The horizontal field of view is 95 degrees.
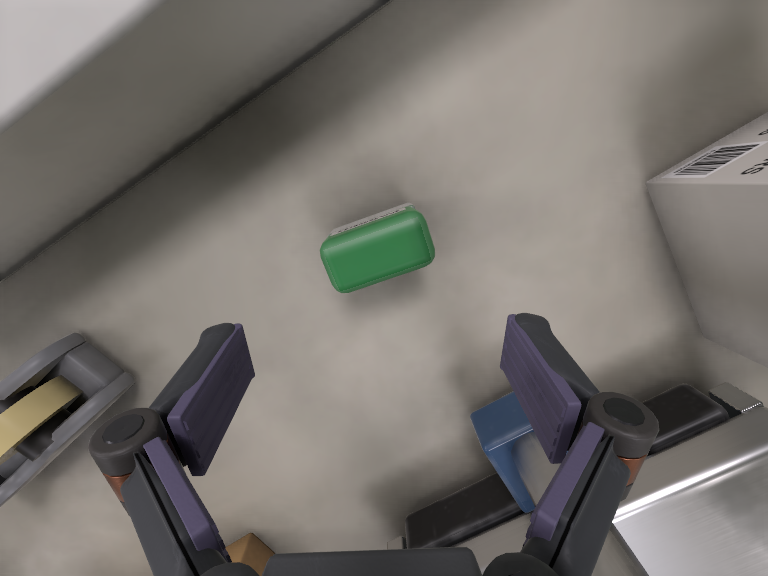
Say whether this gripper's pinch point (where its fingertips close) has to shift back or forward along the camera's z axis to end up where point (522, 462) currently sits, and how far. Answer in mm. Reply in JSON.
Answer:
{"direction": "forward", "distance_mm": 87}

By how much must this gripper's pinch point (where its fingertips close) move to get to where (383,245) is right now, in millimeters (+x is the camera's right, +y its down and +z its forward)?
(3, -43, 47)

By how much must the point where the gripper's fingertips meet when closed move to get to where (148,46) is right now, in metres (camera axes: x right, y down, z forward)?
(-0.088, -0.115, 0.001)

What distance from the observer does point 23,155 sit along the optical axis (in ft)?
0.496

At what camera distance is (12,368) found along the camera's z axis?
0.917 ft

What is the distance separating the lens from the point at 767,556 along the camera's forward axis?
24.3 cm

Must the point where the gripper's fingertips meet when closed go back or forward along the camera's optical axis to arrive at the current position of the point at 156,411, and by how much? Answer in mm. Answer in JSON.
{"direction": "back", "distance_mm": 41}

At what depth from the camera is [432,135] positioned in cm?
23.5

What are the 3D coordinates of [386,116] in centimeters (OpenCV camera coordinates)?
(0.2, -11.3, 23.1)

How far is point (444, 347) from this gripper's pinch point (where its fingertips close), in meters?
0.157

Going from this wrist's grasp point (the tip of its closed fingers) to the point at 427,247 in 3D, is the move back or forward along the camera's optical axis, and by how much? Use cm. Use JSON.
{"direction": "forward", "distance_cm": 4.8}

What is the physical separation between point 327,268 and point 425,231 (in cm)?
5.5

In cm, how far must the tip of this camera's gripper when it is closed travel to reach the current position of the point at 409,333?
14.4

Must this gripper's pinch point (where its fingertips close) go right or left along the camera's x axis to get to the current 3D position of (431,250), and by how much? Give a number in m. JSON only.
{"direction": "right", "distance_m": 0.028}

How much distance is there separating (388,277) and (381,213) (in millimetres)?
60

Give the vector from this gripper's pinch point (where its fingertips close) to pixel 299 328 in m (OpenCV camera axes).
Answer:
(-0.063, 0.010, 0.139)

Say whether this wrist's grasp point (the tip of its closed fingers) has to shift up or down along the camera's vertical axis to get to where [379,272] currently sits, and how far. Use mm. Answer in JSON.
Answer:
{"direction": "up", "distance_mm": 30}

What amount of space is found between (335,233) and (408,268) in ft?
0.150

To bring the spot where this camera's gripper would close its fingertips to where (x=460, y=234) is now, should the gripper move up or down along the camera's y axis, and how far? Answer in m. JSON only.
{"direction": "up", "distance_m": 0.060}

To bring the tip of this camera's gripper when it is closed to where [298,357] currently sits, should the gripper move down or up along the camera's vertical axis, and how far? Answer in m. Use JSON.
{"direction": "down", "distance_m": 0.034}
